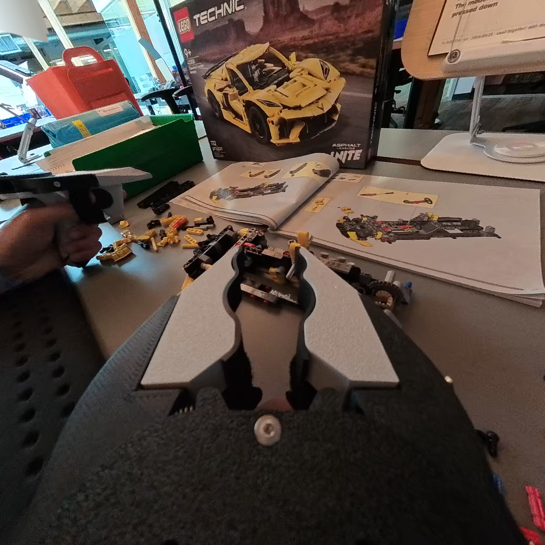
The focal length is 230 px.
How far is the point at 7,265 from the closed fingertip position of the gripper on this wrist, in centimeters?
33.1

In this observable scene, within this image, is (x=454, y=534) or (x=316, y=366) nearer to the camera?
(x=454, y=534)

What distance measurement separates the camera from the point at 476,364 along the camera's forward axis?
0.160m

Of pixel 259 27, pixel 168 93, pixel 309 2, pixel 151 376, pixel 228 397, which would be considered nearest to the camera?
pixel 151 376

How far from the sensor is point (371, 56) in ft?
1.005

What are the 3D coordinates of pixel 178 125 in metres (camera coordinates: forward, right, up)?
(0.516, -0.213, 0.332)

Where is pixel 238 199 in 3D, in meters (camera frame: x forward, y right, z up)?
(0.400, -0.060, 0.128)

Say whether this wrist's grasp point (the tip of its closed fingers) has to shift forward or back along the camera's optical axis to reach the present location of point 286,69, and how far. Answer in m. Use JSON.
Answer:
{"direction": "forward", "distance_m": 0.218}

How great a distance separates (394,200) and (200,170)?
0.443 metres

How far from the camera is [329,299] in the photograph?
92 mm

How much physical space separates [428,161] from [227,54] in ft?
1.295

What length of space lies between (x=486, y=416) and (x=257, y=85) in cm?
52.9

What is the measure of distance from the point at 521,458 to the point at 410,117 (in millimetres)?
1697

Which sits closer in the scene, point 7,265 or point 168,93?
point 7,265

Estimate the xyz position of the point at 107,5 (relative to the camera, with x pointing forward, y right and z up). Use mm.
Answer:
(4215, -3048, 4916)

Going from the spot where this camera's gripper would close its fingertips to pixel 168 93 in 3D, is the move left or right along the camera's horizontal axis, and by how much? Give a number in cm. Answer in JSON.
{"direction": "left", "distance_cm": 63.0}

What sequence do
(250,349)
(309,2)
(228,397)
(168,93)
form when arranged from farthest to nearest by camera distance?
1. (168,93)
2. (309,2)
3. (250,349)
4. (228,397)

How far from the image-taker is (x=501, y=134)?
1.270 feet

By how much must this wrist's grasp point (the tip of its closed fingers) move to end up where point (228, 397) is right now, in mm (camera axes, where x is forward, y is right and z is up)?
(21, -32, -110)

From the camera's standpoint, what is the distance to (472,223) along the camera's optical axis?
0.844ft

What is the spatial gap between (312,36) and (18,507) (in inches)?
21.67

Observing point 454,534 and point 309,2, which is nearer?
point 454,534

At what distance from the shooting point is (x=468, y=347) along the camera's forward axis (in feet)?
0.554

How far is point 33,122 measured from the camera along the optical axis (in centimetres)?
96.6

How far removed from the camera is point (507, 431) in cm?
13.3

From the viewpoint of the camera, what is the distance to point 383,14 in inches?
10.94

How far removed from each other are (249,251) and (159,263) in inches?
5.95
